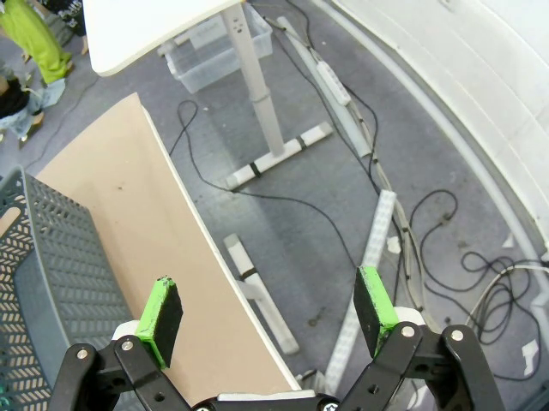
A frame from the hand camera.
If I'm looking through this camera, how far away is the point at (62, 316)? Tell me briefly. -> Close to 20.4 cm.
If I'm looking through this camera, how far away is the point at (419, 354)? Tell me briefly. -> Close to 8.4 cm.
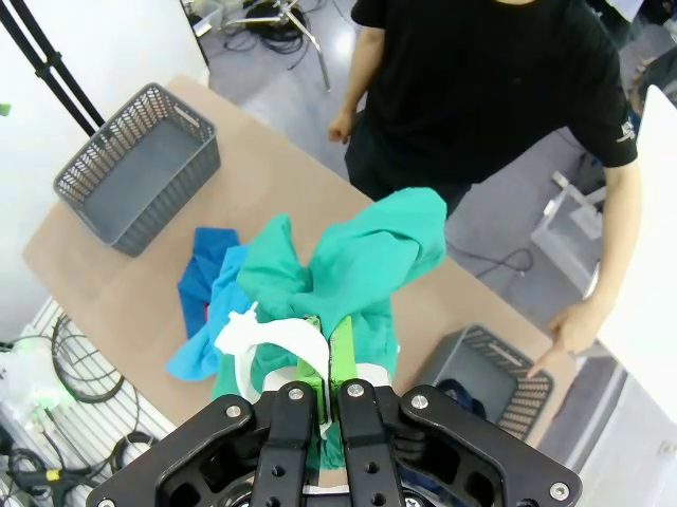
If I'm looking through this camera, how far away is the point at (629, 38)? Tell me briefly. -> Close to 158.9 cm.
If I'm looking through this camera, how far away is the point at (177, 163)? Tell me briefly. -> Close to 76.0 cm.
